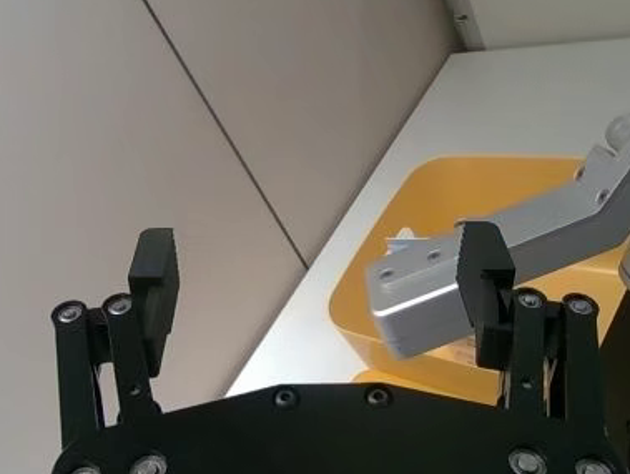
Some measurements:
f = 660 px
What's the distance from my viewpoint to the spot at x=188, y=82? Close to 563 millimetres.
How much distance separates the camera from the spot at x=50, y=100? Around 459 millimetres.
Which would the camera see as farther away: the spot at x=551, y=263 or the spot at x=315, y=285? I think the spot at x=315, y=285.
